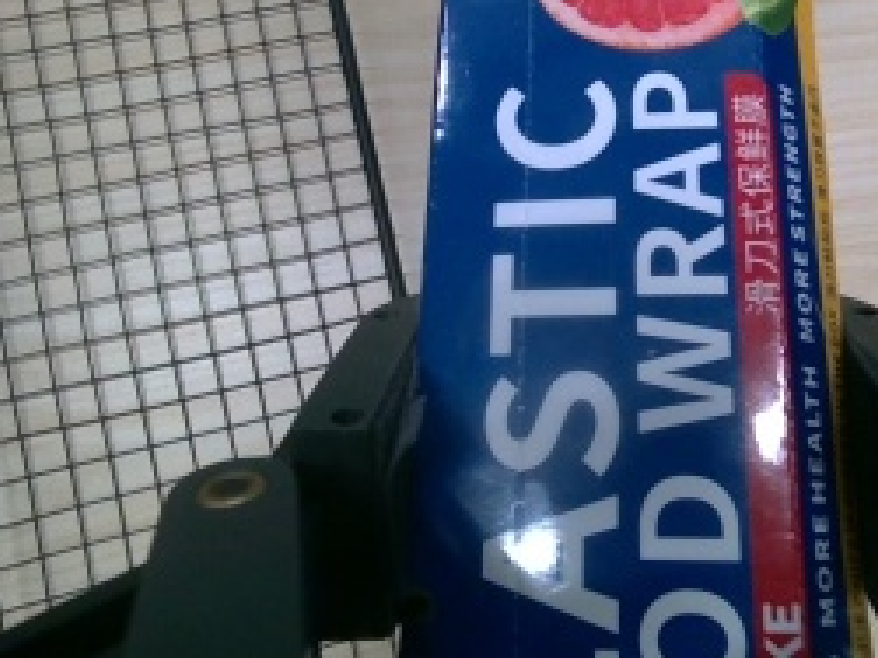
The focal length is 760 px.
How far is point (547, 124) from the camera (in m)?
0.092
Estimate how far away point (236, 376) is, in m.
0.258
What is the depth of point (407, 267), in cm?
26.7
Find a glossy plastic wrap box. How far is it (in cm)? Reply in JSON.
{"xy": [631, 558], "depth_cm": 7.8}
